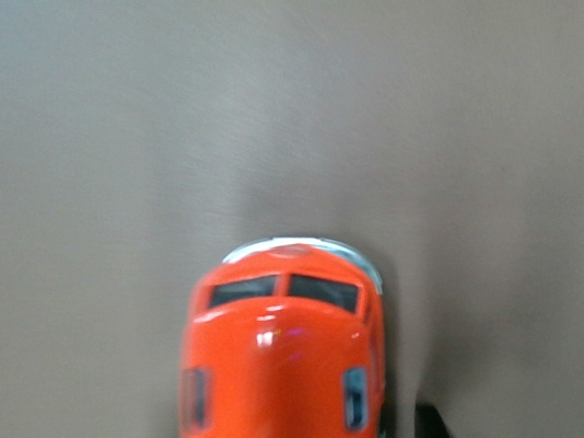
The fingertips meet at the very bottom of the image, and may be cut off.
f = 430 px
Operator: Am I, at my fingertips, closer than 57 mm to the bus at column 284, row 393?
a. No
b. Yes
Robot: a.
